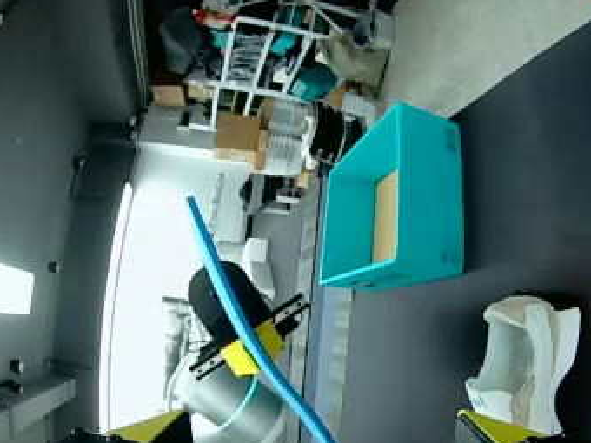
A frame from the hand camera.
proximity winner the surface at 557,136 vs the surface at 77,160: The surface at 557,136.
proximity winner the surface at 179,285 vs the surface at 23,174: The surface at 23,174.
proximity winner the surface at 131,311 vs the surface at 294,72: The surface at 294,72.
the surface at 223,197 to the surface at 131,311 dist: 2.03 m.
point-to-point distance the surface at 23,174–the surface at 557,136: 4.32 m.
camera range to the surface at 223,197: 5.11 m.
